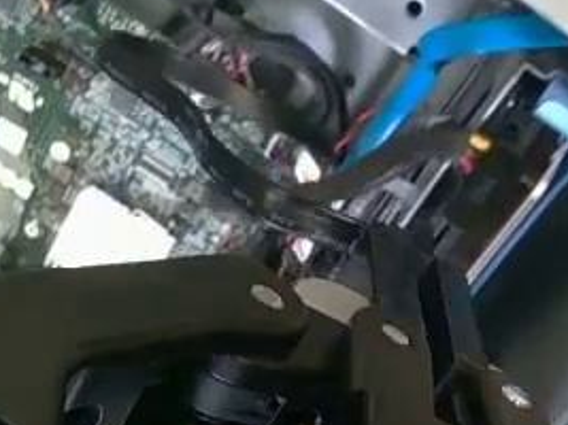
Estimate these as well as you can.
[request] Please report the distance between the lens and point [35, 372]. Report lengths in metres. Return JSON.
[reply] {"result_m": 0.082}
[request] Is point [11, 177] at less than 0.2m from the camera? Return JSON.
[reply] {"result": false}
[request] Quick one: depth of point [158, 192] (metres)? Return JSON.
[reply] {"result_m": 0.371}
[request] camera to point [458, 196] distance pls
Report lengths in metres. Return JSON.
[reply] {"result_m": 0.206}
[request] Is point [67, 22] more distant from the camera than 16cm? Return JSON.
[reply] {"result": true}
